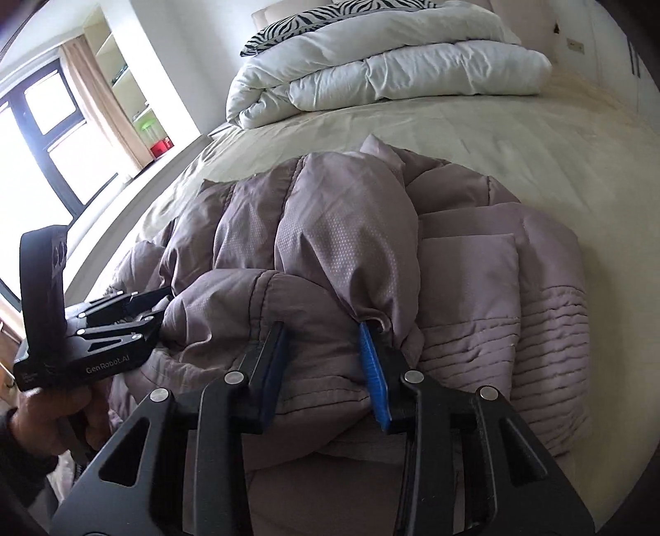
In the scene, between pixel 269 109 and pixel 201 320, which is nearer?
pixel 201 320

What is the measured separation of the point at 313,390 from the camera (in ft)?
0.35

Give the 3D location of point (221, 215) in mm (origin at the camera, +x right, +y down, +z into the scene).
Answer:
(-88, -43, 207)

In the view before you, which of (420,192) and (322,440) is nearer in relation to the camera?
(322,440)

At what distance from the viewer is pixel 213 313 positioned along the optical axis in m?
0.12

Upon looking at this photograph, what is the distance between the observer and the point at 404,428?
0.06 metres

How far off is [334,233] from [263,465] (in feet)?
0.43

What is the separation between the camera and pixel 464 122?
32.8 cm

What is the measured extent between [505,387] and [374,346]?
6.2 cm

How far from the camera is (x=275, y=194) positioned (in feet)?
0.59

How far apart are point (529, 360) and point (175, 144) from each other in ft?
6.96

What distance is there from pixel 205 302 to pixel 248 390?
6.8 centimetres

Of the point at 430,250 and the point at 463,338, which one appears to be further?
the point at 430,250

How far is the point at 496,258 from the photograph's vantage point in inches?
4.36

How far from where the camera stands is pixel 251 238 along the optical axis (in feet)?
0.55

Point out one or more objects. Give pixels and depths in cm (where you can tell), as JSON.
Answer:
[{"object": "jacket", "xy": [330, 231], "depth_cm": 12.7}, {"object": "window", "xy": [41, 144]}]

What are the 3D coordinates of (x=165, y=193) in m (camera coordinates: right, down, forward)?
(-0.441, -0.201, 0.598)

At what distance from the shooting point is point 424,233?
5.84 inches
